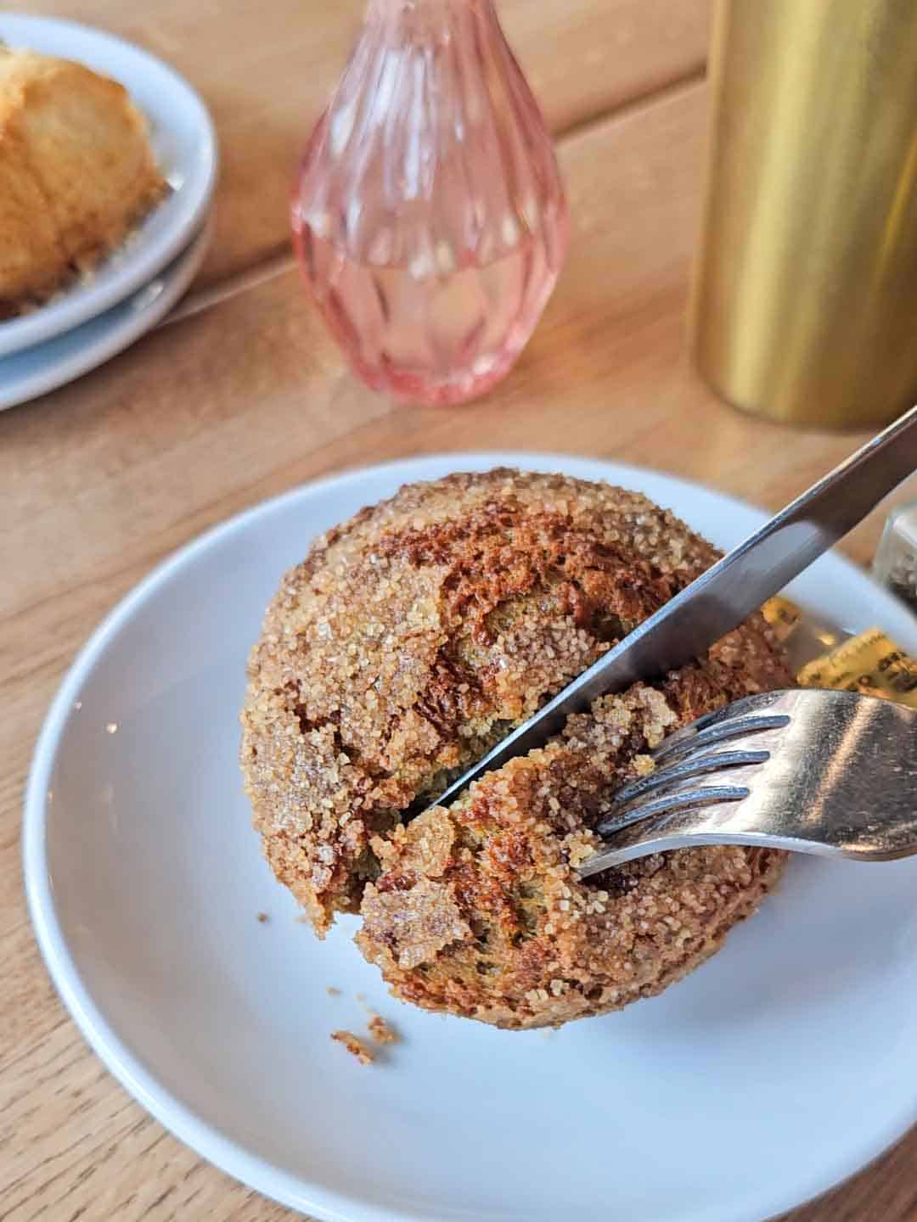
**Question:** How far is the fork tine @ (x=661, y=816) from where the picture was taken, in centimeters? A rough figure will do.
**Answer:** Approx. 27 cm.

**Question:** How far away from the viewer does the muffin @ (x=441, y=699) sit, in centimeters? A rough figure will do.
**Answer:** Approx. 29 cm.

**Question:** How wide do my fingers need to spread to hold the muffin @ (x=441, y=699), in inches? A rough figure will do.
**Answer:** Approx. 3 in.

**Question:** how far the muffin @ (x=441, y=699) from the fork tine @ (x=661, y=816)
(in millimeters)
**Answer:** Approx. 41 mm.

